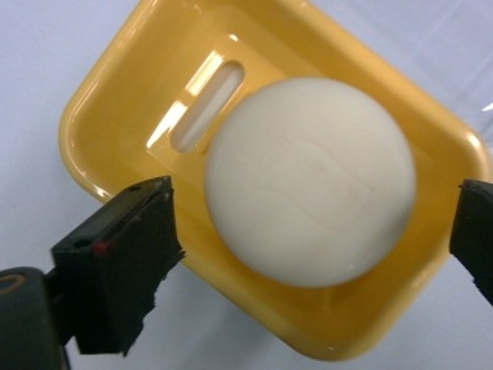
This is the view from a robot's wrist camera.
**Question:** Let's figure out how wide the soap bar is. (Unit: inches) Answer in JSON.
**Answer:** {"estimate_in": 2.6}

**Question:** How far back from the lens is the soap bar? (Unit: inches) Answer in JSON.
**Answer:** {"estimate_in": 4.0}

